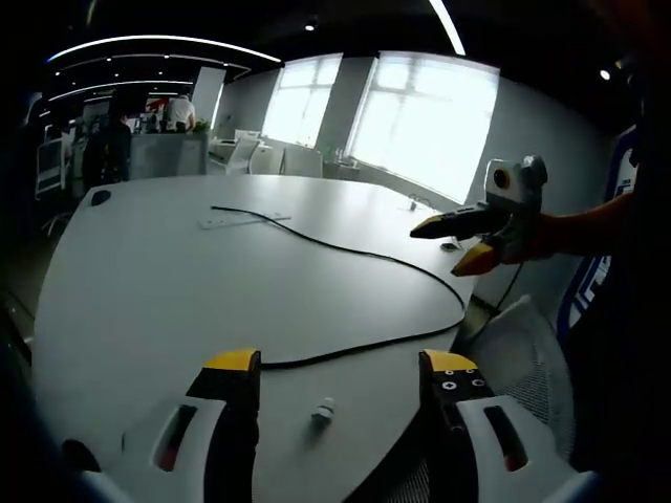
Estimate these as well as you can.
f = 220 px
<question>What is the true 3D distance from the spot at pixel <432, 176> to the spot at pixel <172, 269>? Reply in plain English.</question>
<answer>A string stretched from the spot at pixel <432, 176> to the spot at pixel <172, 269> would measure 9.1 feet.</answer>
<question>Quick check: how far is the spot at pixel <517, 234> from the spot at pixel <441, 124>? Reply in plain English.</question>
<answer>The 3D distance between the spot at pixel <517, 234> and the spot at pixel <441, 124> comes to 9.0 feet.</answer>
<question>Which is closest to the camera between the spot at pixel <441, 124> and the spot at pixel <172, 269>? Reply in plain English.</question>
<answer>Between the spot at pixel <441, 124> and the spot at pixel <172, 269>, the one closer to the camera is the spot at pixel <172, 269>.</answer>
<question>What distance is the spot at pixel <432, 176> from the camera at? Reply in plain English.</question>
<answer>The z-distance from the camera to the spot at pixel <432, 176> is 8.0 feet.</answer>
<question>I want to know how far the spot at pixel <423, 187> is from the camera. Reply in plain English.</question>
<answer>The distance between the lens and the spot at pixel <423, 187> is 8.2 feet.</answer>
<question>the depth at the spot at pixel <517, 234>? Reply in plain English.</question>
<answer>The spot at pixel <517, 234> lies at roughly 0.7 feet from the camera.</answer>
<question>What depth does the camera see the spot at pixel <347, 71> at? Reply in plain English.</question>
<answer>From where the picture was taken, the spot at pixel <347, 71> is about 9.4 feet away.</answer>
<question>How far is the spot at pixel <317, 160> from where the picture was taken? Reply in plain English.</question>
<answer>Measured from the camera, the spot at pixel <317, 160> is 7.0 feet away.</answer>
